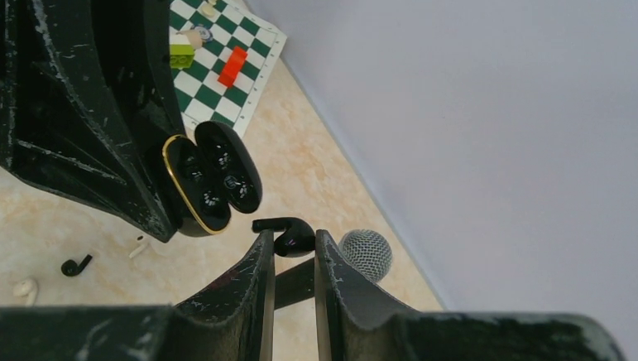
Say which is nearer to the lens: the spot at column 576, row 155 or the spot at column 383, row 227.
=> spot at column 576, row 155
In this photo, does the spot at column 29, row 119 lie less than 85 millimetres from the point the shot was taken from?
=> no
From the camera's point of view, is the spot at column 462, row 187 or the spot at column 563, row 190 farther away?
=> spot at column 462, row 187
What's the distance from my viewpoint to the spot at column 290, row 38? Give it in mm. Number only.
=> 731
How far does the camera sit from the spot at column 67, row 47? Give it in mm. Number only.
=> 127
